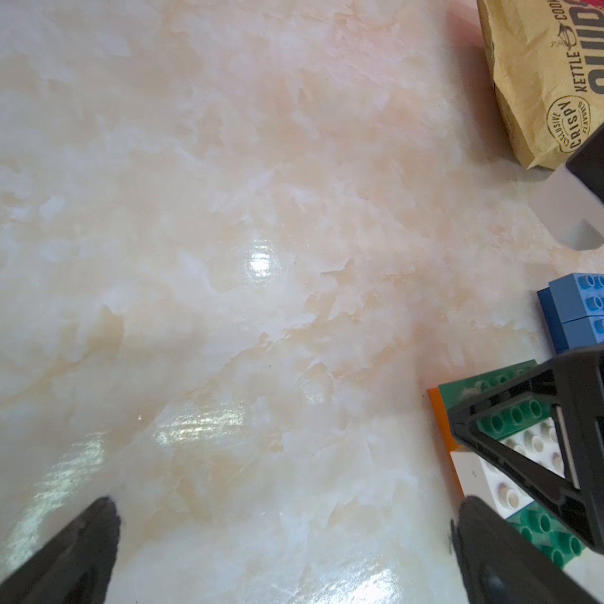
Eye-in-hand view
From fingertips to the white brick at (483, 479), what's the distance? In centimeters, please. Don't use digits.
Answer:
thirteen centimetres
